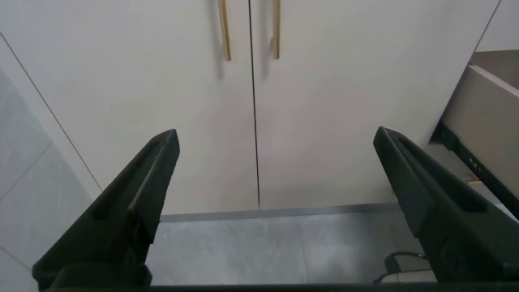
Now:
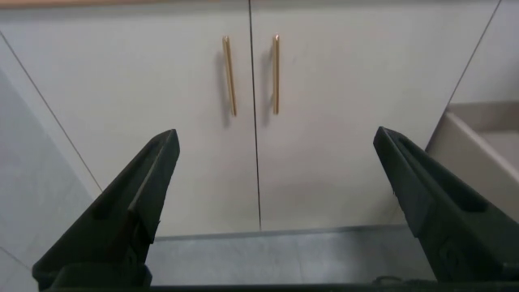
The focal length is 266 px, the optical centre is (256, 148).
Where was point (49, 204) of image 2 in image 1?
[18, 167]
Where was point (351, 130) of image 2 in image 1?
[361, 86]
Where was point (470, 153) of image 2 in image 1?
[500, 107]
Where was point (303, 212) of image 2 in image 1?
[307, 188]
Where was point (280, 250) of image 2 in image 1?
[281, 232]
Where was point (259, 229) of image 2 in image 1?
[258, 208]
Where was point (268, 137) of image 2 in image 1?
[268, 93]
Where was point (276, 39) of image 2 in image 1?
out of view
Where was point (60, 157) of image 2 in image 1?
[32, 115]
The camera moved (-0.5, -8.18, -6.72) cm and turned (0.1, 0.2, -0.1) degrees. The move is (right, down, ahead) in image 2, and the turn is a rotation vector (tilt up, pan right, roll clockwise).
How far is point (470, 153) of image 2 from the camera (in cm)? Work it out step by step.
Same point in image 1: (500, 107)
Lens distortion: too large to triangulate
Estimated depth ≈ 52.7 cm
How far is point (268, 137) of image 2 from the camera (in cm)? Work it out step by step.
Same point in image 1: (268, 93)
Lens distortion: small
Corrected for the turn = (268, 93) rotated by (-0.1, -0.2, 0.1) degrees = (267, 94)
Disparity in y = 94 - 137 = -43 px
Pixels from centre = 94 - 148 = -54 px
Depth = (focal length * move down - pixels from centre * move ahead) / disparity = (266 * (-8.18) - (-54) * (-6.72)) / (-43) = (-2175.88 - 362.88) / (-43) = -2538.76 / (-43) = 59.0 cm
